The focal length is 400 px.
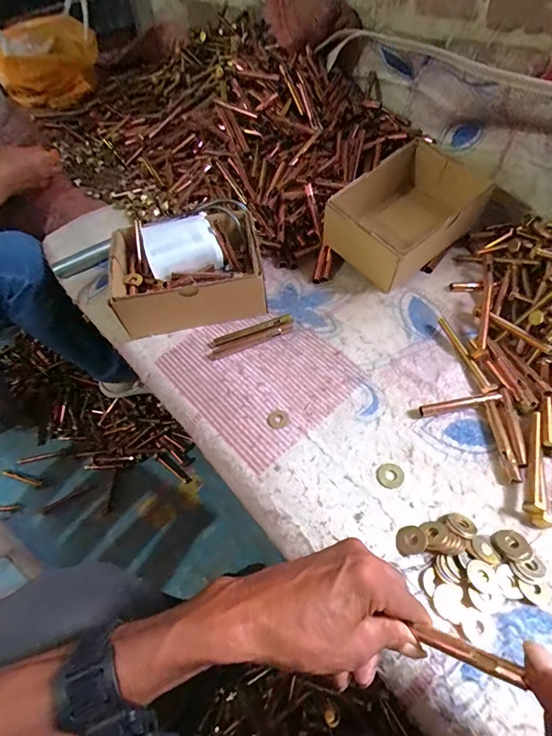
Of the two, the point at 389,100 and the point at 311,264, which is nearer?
the point at 311,264

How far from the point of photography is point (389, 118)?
0.68 meters

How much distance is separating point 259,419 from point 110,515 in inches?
26.15

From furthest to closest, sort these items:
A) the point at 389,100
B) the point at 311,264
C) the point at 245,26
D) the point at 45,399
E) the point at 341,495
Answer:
the point at 45,399 > the point at 245,26 > the point at 389,100 > the point at 311,264 > the point at 341,495

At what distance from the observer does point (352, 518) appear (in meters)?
0.37

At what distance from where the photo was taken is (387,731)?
51.7 centimetres

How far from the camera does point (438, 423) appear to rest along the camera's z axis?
423 millimetres

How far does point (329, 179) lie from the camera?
0.60m

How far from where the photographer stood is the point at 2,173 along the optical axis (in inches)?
24.00

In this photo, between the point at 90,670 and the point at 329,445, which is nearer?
the point at 90,670

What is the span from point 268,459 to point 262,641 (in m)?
0.18

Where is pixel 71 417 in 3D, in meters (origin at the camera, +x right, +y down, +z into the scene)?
(-0.514, 0.124, 1.005)

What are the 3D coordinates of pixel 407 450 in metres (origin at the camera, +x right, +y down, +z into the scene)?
(0.133, 0.083, 0.406)

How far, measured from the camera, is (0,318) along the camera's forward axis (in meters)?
0.71

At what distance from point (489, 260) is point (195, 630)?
0.52m

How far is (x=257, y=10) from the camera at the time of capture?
831 millimetres

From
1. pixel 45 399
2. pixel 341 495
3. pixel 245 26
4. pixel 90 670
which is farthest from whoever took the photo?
pixel 45 399

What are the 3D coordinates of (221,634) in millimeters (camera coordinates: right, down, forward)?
(-33, 160, 240)

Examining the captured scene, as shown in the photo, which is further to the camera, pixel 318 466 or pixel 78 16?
pixel 78 16

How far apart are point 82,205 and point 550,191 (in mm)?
765

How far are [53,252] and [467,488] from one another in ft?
2.22

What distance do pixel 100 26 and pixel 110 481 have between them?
3.794ft

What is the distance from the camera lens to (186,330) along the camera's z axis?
0.52 m
